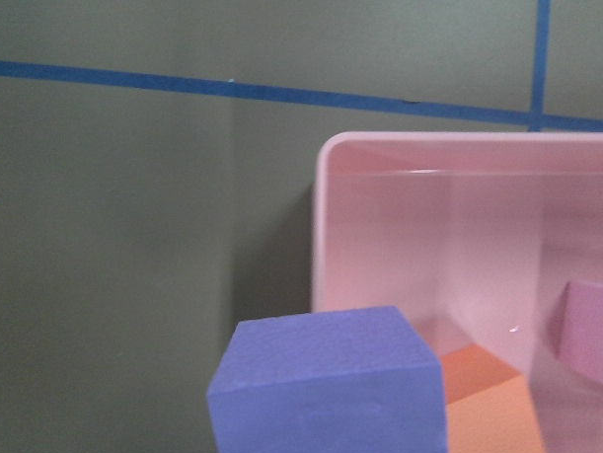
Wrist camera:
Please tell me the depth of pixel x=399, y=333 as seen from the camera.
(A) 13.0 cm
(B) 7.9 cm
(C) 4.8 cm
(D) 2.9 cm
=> A
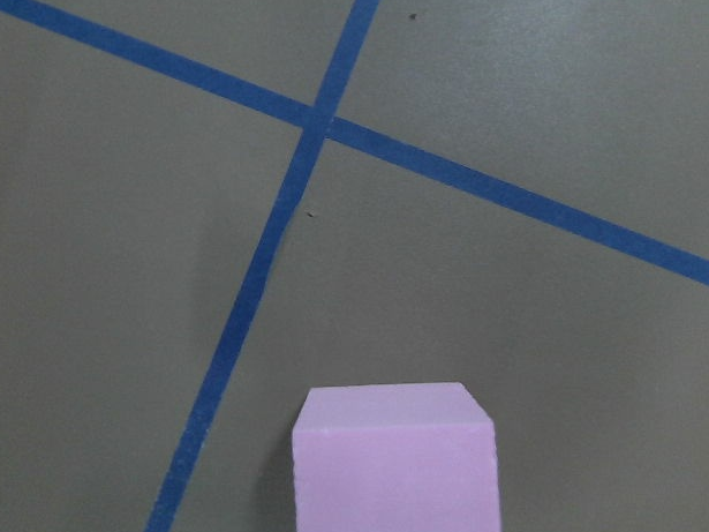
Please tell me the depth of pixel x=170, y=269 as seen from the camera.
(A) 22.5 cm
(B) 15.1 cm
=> A
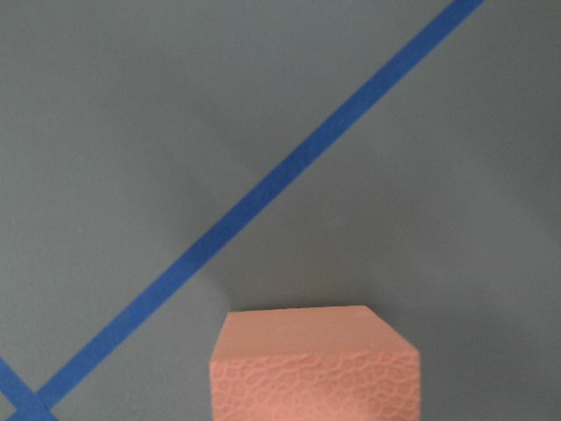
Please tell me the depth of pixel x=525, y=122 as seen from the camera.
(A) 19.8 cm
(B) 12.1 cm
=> A
